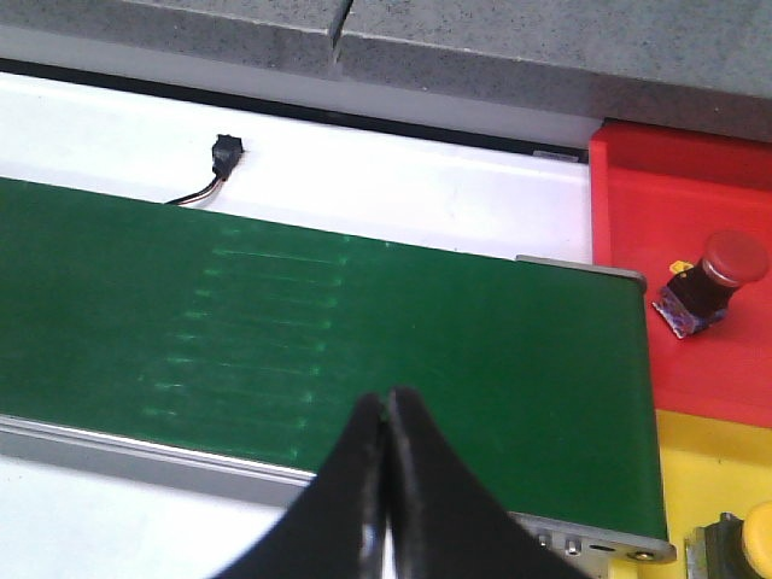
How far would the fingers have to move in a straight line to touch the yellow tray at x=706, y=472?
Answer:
12.8 inches.
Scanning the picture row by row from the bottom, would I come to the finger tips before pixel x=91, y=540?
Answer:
No.
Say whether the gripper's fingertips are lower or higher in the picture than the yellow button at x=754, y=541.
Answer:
Higher.
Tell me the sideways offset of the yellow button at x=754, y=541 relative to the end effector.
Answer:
Right: 6.5 inches.
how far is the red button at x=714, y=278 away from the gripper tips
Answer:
12.7 inches.
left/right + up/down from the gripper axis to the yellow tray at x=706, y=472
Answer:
Right: 7.5 inches, then down: 6.6 inches.
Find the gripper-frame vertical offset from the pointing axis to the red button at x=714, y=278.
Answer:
Down: 2.3 inches.
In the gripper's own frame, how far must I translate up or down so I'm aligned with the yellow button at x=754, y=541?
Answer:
Down: 5.4 inches.
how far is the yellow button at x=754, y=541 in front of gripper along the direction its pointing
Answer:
4.5 inches.
